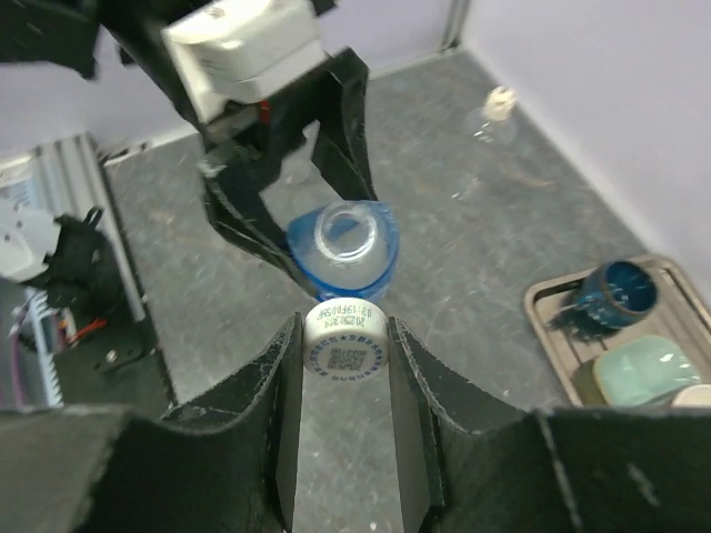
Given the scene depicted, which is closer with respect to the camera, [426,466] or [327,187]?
[426,466]

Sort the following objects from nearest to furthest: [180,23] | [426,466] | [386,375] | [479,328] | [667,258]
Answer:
[426,466]
[180,23]
[386,375]
[479,328]
[667,258]

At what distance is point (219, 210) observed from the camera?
0.809ft

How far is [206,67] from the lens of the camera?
0.177 meters

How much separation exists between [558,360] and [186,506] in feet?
1.972

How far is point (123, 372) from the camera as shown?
1.752 feet

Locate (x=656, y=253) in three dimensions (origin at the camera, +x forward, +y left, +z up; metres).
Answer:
(0.654, -0.461, 0.021)

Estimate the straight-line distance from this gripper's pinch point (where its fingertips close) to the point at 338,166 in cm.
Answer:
17.0

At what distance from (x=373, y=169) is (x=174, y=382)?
0.432 m

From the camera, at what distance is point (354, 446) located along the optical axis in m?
0.511

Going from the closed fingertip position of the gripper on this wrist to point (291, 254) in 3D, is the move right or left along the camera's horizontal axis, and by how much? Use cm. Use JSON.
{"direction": "left", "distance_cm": 3.5}

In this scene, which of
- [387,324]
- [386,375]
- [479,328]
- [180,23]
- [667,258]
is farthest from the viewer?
[667,258]

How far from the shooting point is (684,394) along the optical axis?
486 mm

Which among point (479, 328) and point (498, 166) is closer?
point (479, 328)

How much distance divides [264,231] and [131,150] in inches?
23.53

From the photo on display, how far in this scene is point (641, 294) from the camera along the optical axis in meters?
0.570

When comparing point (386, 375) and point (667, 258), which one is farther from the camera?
point (667, 258)

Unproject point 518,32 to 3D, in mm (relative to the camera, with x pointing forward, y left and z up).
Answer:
(764, -293, 417)

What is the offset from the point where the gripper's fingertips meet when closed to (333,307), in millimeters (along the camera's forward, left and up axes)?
(-9, 4, 8)

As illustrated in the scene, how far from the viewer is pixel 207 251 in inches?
24.55

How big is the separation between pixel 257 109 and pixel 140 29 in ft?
0.294

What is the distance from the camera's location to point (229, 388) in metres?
0.087

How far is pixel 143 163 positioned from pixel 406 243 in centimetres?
43.8

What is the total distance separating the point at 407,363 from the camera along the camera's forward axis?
0.101 m

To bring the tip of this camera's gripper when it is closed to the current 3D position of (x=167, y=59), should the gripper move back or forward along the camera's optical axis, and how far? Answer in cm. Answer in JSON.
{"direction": "forward", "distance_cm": 9.0}

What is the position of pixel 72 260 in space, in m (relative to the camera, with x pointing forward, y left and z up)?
(0.456, 0.297, 0.008)

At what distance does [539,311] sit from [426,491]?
0.592 m
